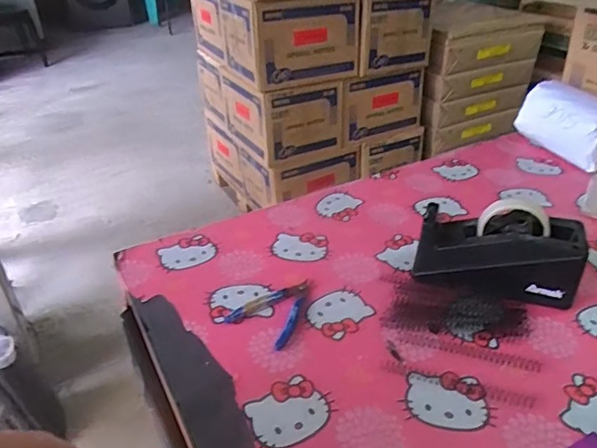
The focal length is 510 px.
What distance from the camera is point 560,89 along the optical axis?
98.9 cm

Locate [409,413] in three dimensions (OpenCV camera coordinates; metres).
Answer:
(0.112, 0.192, 0.511)

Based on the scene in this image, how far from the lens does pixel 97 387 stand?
1695 millimetres

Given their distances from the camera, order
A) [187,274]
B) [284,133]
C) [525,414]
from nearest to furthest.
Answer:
[525,414]
[187,274]
[284,133]

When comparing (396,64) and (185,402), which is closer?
(185,402)

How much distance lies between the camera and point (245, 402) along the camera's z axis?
532 millimetres

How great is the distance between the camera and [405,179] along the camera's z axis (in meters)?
0.934

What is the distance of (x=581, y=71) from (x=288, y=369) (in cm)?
88.1

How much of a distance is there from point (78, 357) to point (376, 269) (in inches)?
60.23

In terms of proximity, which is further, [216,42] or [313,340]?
[216,42]

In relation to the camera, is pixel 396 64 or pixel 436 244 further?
pixel 396 64

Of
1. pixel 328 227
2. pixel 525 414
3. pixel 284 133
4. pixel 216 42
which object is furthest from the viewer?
pixel 216 42

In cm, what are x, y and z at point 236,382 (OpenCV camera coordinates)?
(-6.6, 17.0, 55.5)

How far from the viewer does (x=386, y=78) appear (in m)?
2.238

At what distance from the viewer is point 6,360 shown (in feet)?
4.436

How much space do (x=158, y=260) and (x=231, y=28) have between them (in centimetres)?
157.6

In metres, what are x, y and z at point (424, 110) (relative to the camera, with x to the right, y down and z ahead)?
(0.617, -0.555, 2.468)

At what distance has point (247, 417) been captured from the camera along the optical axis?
0.514 meters

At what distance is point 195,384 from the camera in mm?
556

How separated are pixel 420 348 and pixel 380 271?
5.93 inches

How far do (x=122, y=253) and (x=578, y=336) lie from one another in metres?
0.617

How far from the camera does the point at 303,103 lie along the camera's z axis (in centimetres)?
206.6

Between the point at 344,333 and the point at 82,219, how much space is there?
2353mm
